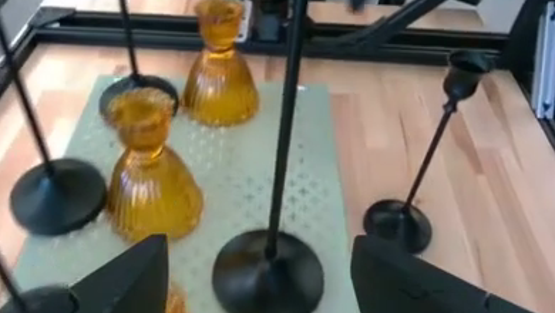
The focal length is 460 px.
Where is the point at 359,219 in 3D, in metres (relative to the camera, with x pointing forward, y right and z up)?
(0.504, 0.085, -0.068)

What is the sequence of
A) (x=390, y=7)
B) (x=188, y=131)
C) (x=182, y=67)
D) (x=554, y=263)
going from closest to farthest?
(x=188, y=131) → (x=554, y=263) → (x=182, y=67) → (x=390, y=7)

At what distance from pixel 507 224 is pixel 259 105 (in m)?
0.304

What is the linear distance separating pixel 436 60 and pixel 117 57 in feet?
1.564

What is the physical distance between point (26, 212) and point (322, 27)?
1.848ft

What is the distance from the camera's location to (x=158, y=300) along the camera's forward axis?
9.0cm

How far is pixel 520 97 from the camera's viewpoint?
68.3 centimetres

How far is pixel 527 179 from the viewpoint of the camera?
57.0cm

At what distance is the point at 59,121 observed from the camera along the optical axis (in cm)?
57.0

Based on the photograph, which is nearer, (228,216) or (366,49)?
(228,216)

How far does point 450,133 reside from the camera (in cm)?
61.7

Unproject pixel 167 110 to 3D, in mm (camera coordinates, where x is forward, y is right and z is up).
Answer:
(264, -65, 27)

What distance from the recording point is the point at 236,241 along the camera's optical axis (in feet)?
0.967

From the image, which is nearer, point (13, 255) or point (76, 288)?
point (76, 288)

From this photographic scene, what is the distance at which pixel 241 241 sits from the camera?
0.294 m

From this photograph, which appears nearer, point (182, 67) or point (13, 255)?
point (13, 255)

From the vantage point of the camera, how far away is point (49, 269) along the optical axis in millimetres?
275

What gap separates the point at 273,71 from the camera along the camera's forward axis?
2.235 feet

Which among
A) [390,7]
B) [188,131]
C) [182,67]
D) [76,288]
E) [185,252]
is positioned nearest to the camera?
[76,288]

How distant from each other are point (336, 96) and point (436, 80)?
6.04 inches

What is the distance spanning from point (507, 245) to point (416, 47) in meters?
0.340

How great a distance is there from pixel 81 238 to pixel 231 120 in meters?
0.154

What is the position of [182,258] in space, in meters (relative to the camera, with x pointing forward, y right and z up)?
(0.293, -0.062, -0.066)
